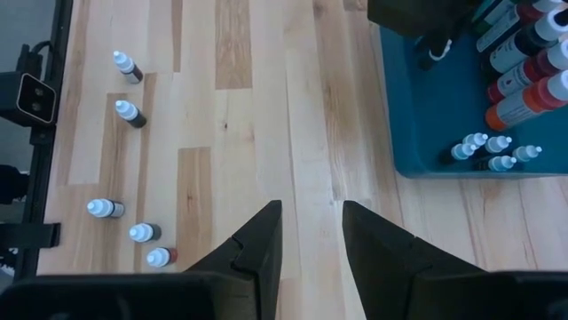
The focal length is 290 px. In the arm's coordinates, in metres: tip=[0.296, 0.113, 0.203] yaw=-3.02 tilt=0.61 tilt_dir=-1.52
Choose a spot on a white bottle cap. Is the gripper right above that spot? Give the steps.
White bottle cap: at (140, 232)
Where the gripper would land: (284, 227)
Offset right in the picture ≈ -0.141 m
Offset up in the picture ≈ -0.006 m
Picture right, in the arm's axes = (cos(yaw), sin(yaw)) = (cos(-3.02), sin(-3.02)) = (-0.993, -0.121)
Picture up, in the arm's axes = (-sin(yaw), cos(yaw)) = (0.121, -0.993)
Move = offset right × picture right + offset up × picture up = -0.141 × (-0.993, -0.121) + (-0.006) × (0.121, -0.993) = (0.139, 0.023) m
Goal = tip + move = (0.296, 0.113) + (0.139, 0.023) = (0.435, 0.136) m
Distance to move = √(0.139² + 0.023²) = 0.141 m
Lined up (within 0.02 m)? 0.141 ≥ 0.02, so no
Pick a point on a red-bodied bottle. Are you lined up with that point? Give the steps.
Red-bodied bottle: at (547, 63)
Where the gripper would land: (284, 227)
Offset right in the picture ≈ 0.269 m
Offset up in the picture ≈ 0.166 m
Picture right, in the arm's axes = (cos(yaw), sin(yaw)) = (cos(-3.02), sin(-3.02)) = (-0.993, -0.121)
Picture up, in the arm's axes = (-sin(yaw), cos(yaw)) = (0.121, -0.993)
Move = offset right × picture right + offset up × picture up = 0.269 × (-0.993, -0.121) + 0.166 × (0.121, -0.993) = (-0.247, -0.197) m
Goal = tip + move = (0.296, 0.113) + (-0.247, -0.197) = (0.049, -0.084) m
Distance to move = √((-0.247)² + (-0.197)²) = 0.316 m
Lined up (within 0.02 m)? 0.316 ≥ 0.02, so no
